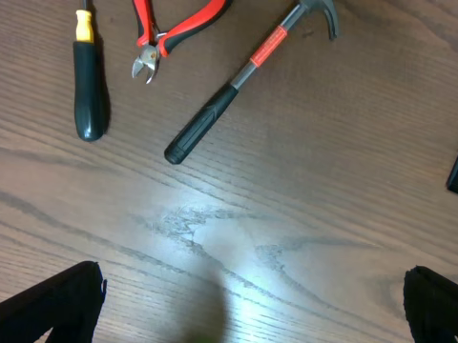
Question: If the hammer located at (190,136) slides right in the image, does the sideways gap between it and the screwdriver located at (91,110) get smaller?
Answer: no

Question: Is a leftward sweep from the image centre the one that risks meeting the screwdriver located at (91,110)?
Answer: yes

